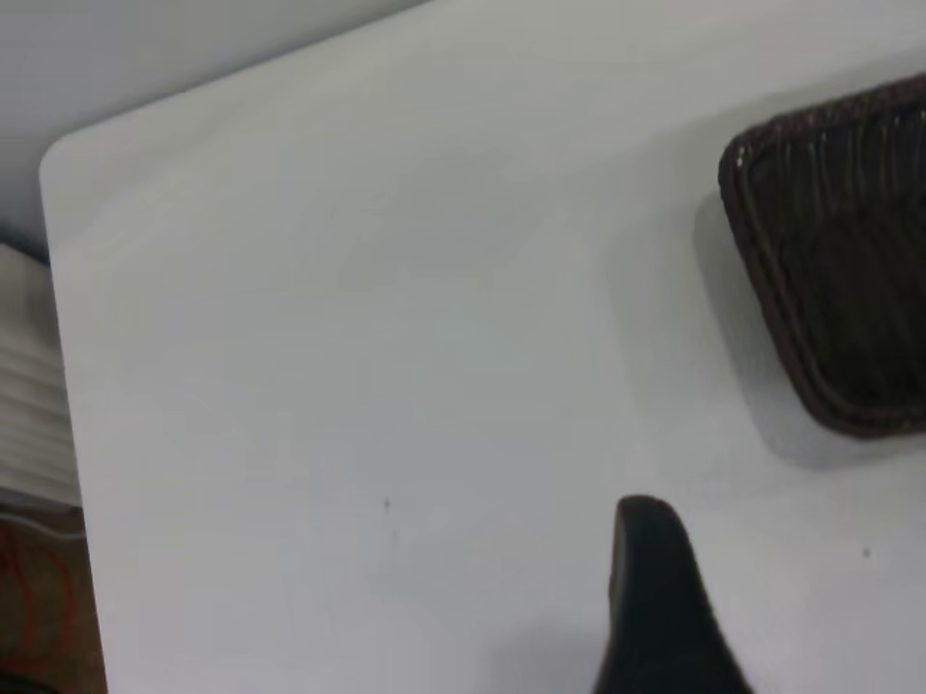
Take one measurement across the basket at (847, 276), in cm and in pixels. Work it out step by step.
Physical span ≈ 18.1 cm
Opposite edges: (821, 104), (821, 424)
Span in pixels = 424 - 104 = 320 px
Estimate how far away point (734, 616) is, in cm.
52.9
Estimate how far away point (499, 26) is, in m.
0.673
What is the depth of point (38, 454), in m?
0.885
